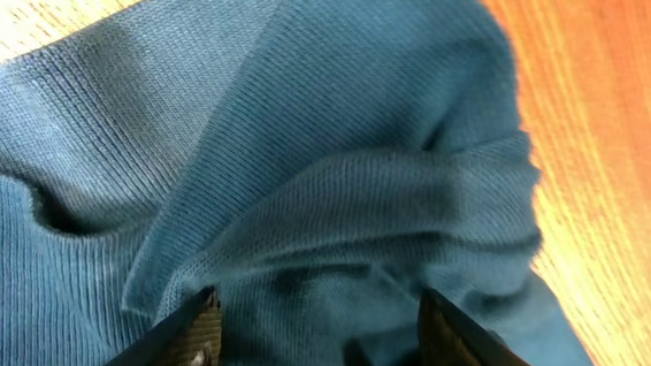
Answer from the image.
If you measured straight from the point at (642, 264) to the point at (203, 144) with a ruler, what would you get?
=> 188 mm.
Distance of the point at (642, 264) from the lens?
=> 162 mm.
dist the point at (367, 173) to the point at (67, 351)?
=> 97 mm.
